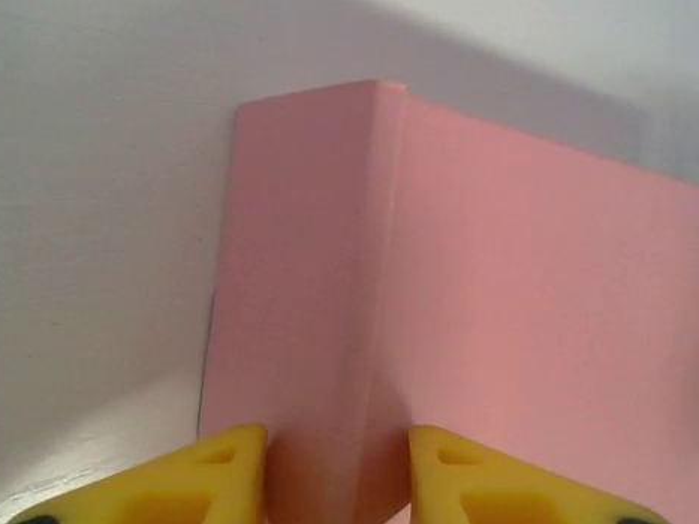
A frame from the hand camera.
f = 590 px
Q: Gripper needs to face the card at (565, 298). What's the shift across and up/down? Reply in plain English.
A: Move 4.6 cm right and 0.6 cm up.
Q: What is the remaining forward travel for the fingers to reach the card at (565, 298)? Reply in plain English.
A: 3.8 cm ahead.
